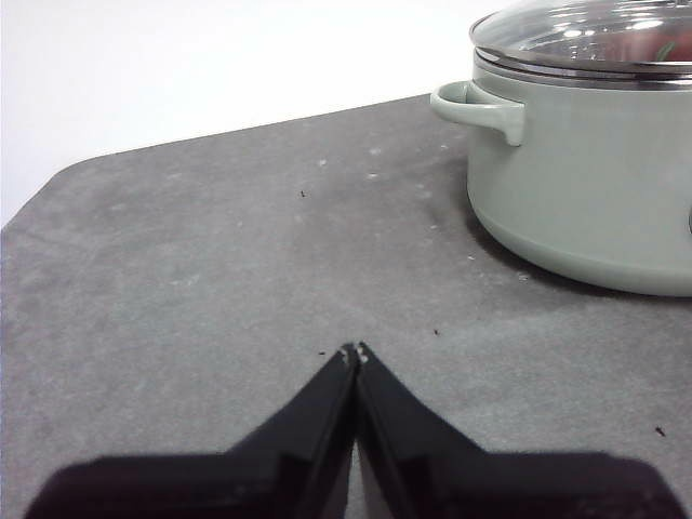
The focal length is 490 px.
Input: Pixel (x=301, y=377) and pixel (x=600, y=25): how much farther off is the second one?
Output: 3.8 in
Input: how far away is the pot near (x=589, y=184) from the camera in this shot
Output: 10.5 in
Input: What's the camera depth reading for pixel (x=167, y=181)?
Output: 23.9 in
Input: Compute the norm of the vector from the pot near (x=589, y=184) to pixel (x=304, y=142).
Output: 17.8 in
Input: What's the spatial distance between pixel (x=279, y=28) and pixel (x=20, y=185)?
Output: 17.5 in
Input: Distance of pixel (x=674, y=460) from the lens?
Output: 8.5 in
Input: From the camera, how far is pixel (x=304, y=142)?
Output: 25.9 in
